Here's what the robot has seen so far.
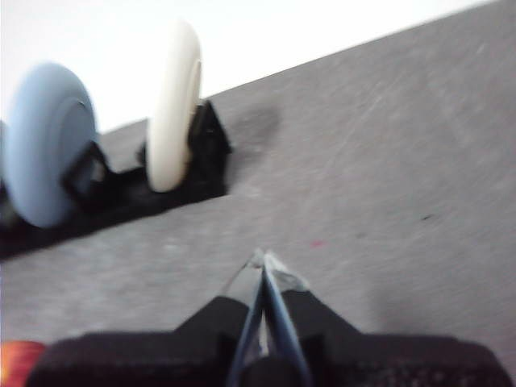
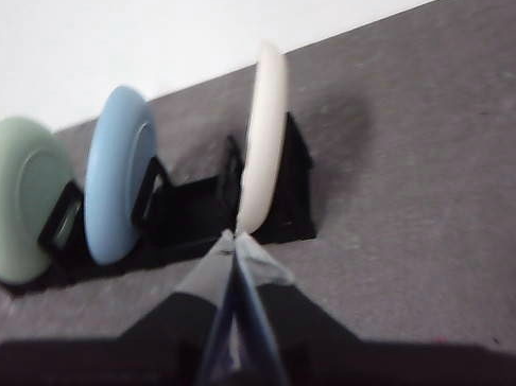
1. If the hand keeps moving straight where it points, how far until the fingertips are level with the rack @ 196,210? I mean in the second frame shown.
I'd say 0.399 metres.
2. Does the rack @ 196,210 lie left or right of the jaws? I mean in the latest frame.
Left, judging by the image.
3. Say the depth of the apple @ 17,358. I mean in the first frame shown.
It's roughly 0.227 metres from the lens.
